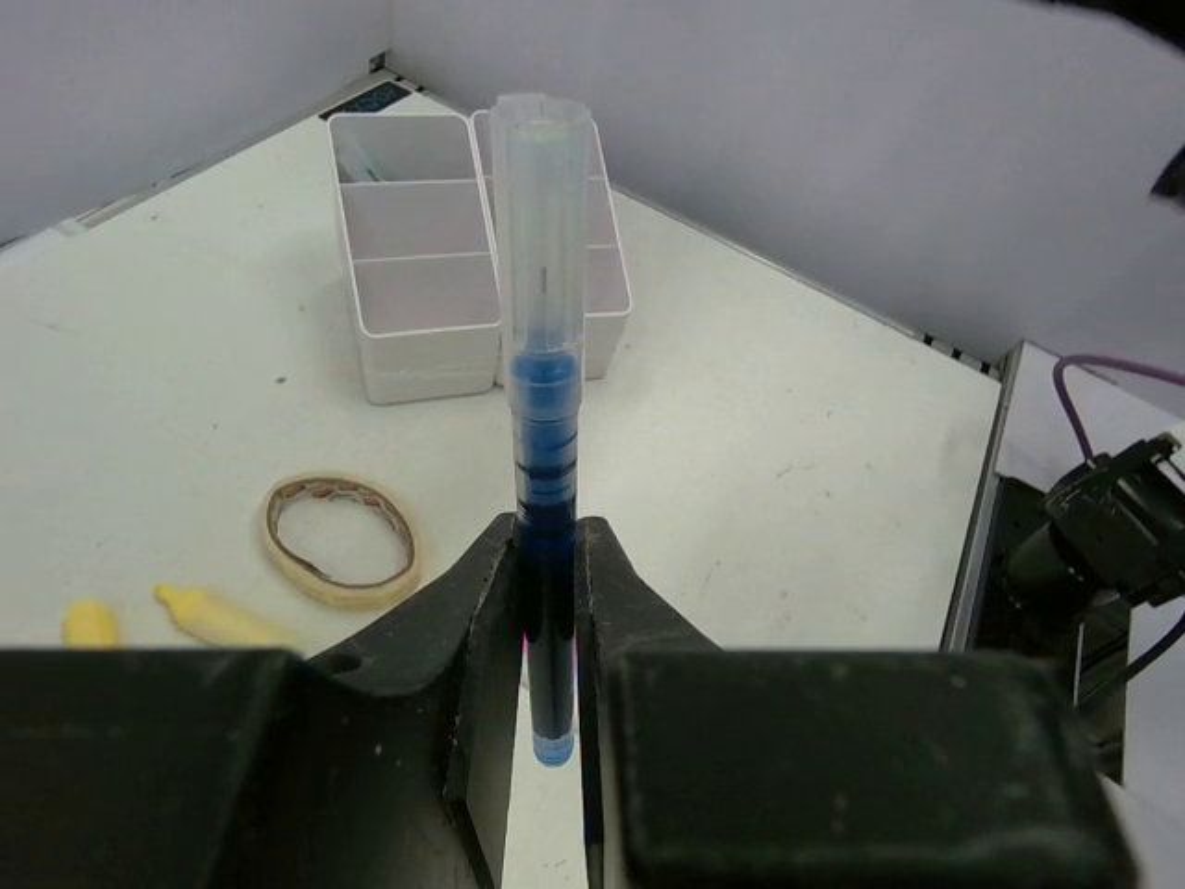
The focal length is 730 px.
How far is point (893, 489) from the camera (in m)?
0.562
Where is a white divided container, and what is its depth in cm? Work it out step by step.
Position in the image: (413, 213)
Opposite edges: (403, 118), (434, 396)
Size in the image = √((434 − 403)² + (396 − 118)²) = 280 px
Real size ≈ 19.3 cm
Distance = focal length × real size ÷ size in the image = 730 × 19.3 ÷ 280 = 50.3 cm
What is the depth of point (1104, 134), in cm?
55.8
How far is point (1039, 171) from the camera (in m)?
0.595
